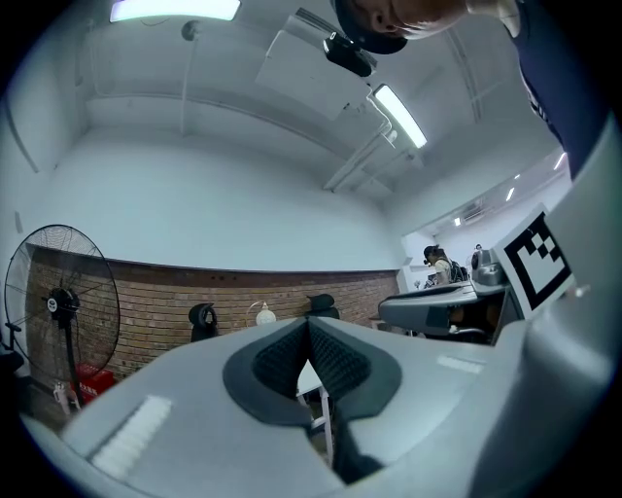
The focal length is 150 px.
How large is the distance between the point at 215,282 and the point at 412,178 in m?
4.022

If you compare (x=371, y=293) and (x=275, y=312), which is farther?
(x=371, y=293)

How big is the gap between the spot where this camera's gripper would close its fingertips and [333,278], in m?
1.832

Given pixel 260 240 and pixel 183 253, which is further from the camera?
pixel 260 240

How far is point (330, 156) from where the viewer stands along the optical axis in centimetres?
209.8

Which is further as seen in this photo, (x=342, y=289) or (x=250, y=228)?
(x=342, y=289)

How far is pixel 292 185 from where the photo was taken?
6.266ft

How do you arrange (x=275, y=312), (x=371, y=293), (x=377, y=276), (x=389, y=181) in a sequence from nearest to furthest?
1. (x=275, y=312)
2. (x=371, y=293)
3. (x=377, y=276)
4. (x=389, y=181)

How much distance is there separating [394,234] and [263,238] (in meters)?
2.888

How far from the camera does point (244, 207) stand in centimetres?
139.9

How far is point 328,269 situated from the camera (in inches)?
67.71

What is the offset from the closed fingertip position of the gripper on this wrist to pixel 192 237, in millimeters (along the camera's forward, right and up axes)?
(919, -969, 138)

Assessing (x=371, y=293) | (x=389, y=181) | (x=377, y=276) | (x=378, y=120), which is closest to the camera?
(x=378, y=120)

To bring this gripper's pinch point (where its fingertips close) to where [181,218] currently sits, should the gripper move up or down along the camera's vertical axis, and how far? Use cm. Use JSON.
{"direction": "up", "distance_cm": 30.8}

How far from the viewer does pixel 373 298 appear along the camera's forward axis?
2195mm

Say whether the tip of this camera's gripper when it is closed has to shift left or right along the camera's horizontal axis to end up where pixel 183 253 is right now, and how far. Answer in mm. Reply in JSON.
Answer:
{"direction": "left", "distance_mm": 999}

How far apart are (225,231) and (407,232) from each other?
3.297 meters

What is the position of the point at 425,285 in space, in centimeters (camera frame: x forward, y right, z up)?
(346.1, 328.2, -106.2)

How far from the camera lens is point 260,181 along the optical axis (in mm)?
1634

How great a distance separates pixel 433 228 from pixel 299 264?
23.224ft

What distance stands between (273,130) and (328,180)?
1.126 metres

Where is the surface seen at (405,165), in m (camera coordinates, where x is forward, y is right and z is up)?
(2.555, 2.053, 1.752)

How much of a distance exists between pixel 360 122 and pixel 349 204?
4.500 ft

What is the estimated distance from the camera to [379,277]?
2493 mm

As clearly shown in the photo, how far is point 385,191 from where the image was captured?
3049 mm

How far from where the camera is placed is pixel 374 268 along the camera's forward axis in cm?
228.5

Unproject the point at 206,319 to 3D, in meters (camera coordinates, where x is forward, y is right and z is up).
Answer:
(0.980, -0.832, -0.581)
